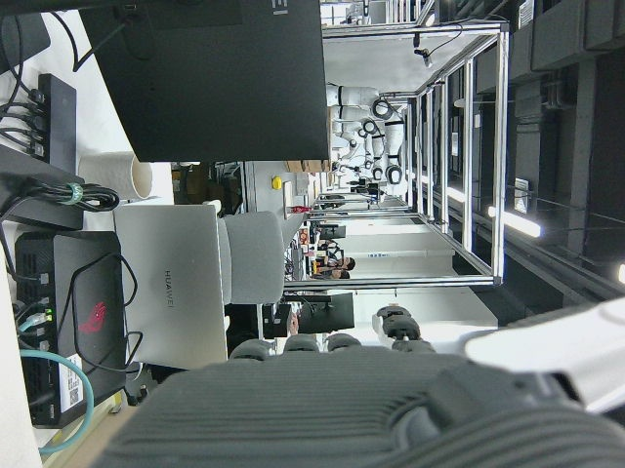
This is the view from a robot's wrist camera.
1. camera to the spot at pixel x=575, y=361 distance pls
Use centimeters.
11.9 centimeters
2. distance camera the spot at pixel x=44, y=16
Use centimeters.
65.9 centimeters
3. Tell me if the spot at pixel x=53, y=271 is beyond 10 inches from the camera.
yes
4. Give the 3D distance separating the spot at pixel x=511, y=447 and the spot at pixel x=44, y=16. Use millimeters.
811 millimeters
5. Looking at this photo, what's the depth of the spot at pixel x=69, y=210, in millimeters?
692 millimeters
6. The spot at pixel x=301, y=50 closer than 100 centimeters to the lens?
yes
